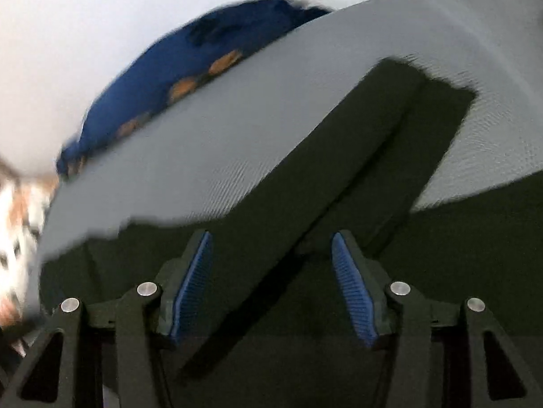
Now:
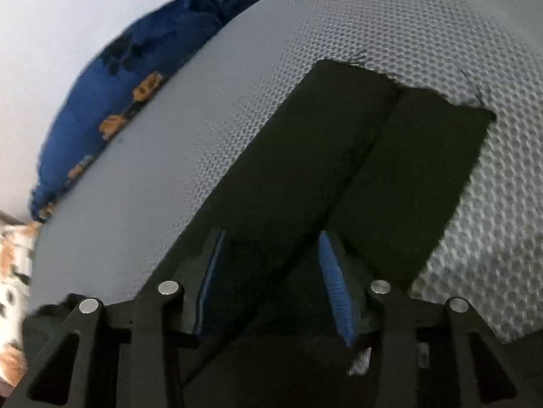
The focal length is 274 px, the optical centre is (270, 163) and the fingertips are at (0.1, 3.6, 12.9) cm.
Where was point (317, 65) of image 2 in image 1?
[381, 62]
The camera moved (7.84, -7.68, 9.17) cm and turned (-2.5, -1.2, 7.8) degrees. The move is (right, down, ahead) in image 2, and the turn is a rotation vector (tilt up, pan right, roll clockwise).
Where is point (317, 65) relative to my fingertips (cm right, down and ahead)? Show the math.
Match in image 1: (381, 62)
Lens distortion: too large to triangulate
Depth by eye ≈ 17.2 cm
Right of the camera ≈ 3.1 cm
Down from the camera ≈ -6.5 cm
From the fingertips = (right, down, depth) - fingertips = (3.1, -6.5, 17.2) - (0.1, 3.6, 12.9) = (3.0, -10.1, 4.3) cm
Between the fingers? no
